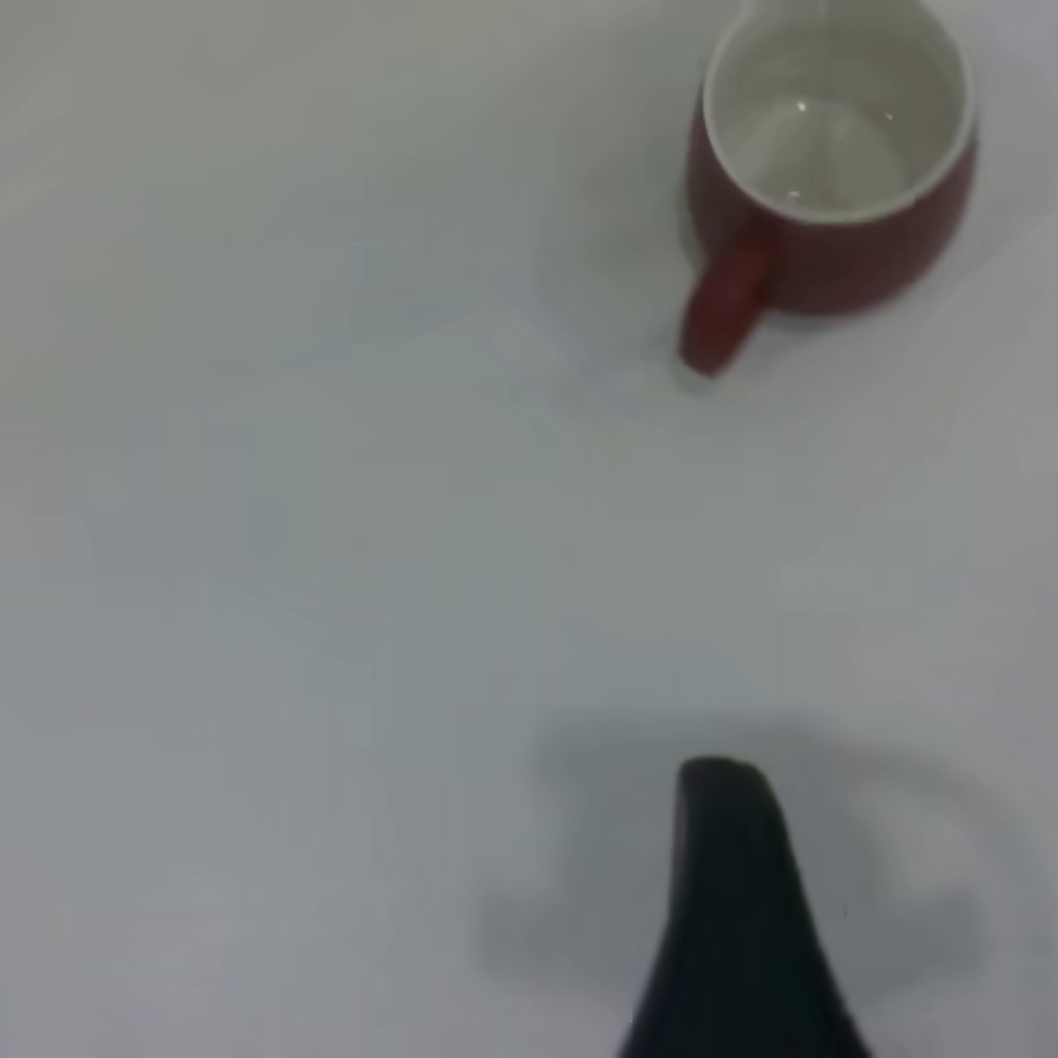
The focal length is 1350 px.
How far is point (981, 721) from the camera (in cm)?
45.7
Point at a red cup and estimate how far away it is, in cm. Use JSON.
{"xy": [832, 155], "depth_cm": 47.4}
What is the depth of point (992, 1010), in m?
0.45
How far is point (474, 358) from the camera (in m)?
0.51
